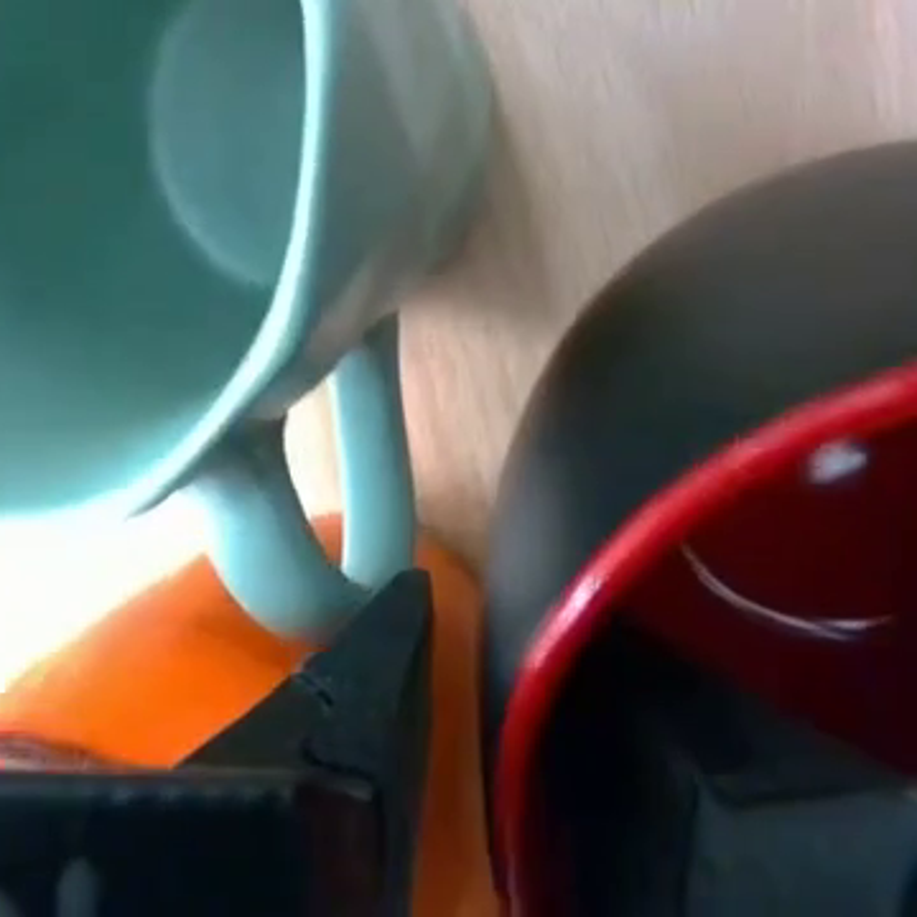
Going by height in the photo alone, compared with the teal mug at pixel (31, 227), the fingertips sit lower.
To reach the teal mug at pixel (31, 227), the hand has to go left.
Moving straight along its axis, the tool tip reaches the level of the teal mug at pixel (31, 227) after 5 centimeters.
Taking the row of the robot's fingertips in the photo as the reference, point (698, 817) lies below it.
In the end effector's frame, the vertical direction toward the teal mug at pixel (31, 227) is up.
